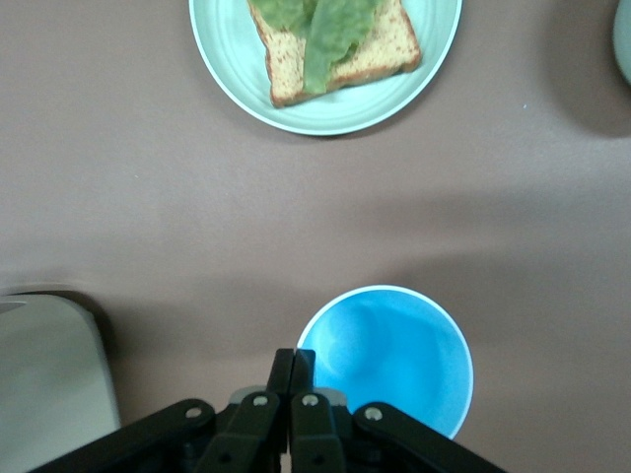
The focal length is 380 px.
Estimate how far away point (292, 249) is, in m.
0.325
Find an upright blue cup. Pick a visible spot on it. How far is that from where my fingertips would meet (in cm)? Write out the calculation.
Where the fingertips would meet: pixel (294, 385), depth: about 16.4 cm
Upright blue cup: pixel (389, 360), depth: about 22.0 cm
Forward = object depth - fingertip depth = 22.0 - 16.4 = 5.6 cm
Right of the fingertips: about 5.1 cm
Down from the fingertips: about 0.7 cm
Total distance = sqrt(forward^2 + right^2 + down^2) = sqrt(5.6^2 + 5.1^2 + 0.7^2) = 7.6 cm
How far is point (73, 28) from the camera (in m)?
0.314
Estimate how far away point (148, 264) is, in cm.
33.6
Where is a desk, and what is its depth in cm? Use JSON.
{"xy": [148, 217], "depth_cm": 33.1}
